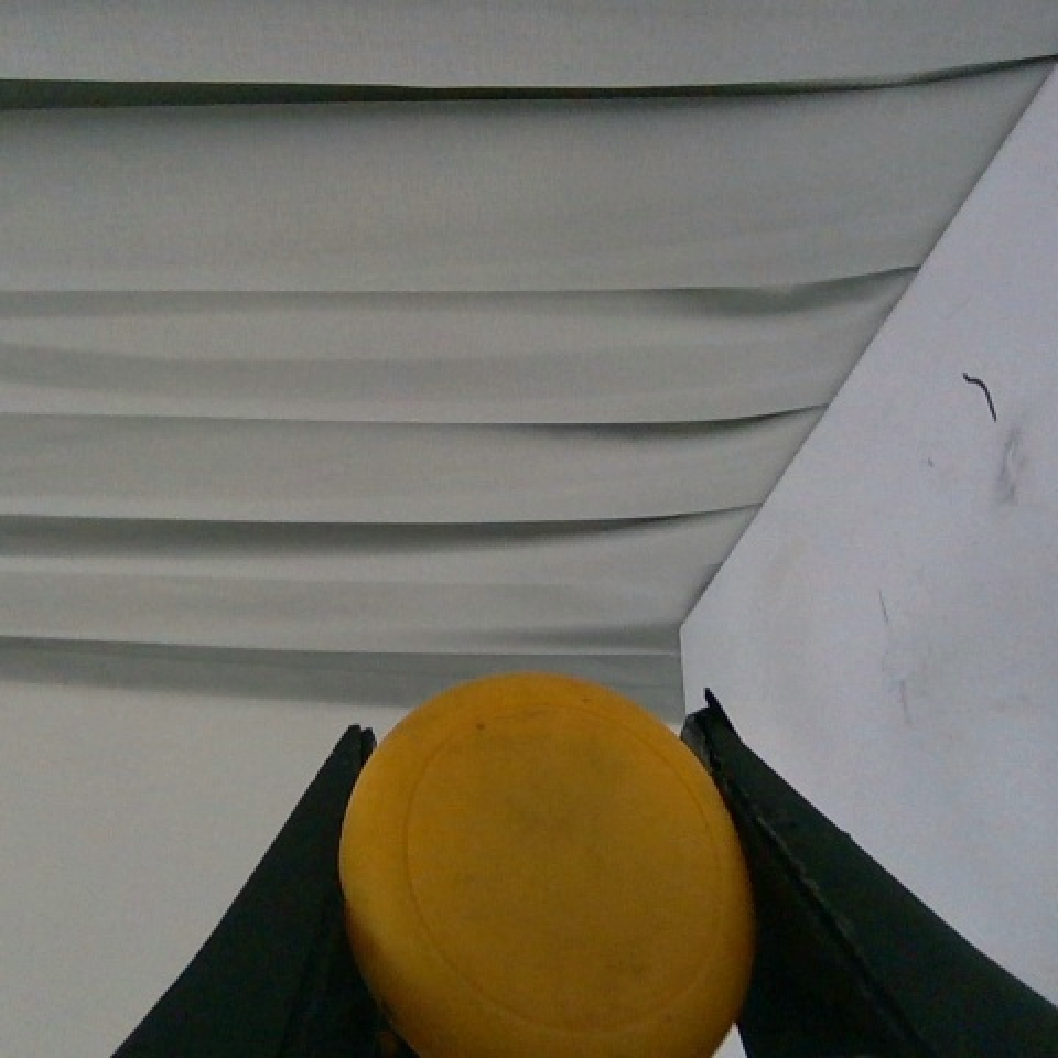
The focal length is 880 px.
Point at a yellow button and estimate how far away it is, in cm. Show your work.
Location: (543, 871)
Endpoints: (340, 866), (743, 866)
Span in the image = 743 − 340 = 403 px
True span ≈ 3.4 cm
Distance from the camera = focal length × true span ÷ span in the image = 880 × 3.4 ÷ 403 = 7.4 cm
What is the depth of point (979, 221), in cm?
37.8
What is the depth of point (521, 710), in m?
0.080
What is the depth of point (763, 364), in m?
0.483
